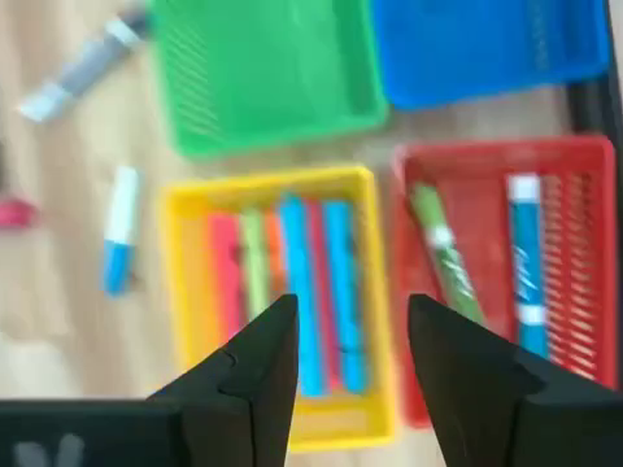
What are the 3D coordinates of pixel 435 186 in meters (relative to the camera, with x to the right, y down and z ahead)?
(0.079, -0.030, 0.269)

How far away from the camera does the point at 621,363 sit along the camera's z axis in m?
0.265

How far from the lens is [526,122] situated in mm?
269

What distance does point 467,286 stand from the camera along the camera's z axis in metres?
0.263

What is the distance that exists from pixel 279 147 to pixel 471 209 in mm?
131

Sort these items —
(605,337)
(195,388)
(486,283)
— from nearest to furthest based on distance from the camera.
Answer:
(195,388), (605,337), (486,283)

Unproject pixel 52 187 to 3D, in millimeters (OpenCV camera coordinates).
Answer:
(-176, -31, 286)

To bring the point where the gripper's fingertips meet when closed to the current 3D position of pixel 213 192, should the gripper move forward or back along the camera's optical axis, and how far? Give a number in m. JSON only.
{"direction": "forward", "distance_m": 0.121}

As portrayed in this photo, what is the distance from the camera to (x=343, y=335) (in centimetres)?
25.8

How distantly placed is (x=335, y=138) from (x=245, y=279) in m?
0.108

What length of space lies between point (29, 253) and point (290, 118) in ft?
0.663

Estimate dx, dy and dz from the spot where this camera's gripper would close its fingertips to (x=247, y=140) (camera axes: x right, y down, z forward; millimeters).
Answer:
(-44, -68, 112)

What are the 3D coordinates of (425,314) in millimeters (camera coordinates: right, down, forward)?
(25, 18, 92)

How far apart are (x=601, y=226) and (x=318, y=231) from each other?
0.506 feet

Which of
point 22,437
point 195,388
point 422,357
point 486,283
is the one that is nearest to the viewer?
point 22,437

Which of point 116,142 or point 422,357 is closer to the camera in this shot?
point 422,357

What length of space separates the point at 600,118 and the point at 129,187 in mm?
299

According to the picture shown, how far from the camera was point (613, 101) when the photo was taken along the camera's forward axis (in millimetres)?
248

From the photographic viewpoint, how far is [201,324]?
24.7 centimetres

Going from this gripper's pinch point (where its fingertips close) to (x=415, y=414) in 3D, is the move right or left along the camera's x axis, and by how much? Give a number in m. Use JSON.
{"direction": "right", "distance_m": 0.047}

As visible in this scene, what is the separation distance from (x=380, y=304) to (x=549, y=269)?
11.8cm

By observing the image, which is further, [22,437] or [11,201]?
[11,201]

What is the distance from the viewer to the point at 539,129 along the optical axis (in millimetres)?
269

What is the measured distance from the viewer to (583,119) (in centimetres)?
25.8

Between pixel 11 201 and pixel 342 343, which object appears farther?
pixel 11 201

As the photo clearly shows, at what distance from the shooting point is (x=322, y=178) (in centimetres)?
22.2

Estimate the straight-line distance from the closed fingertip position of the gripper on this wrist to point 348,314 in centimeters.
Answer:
15.1
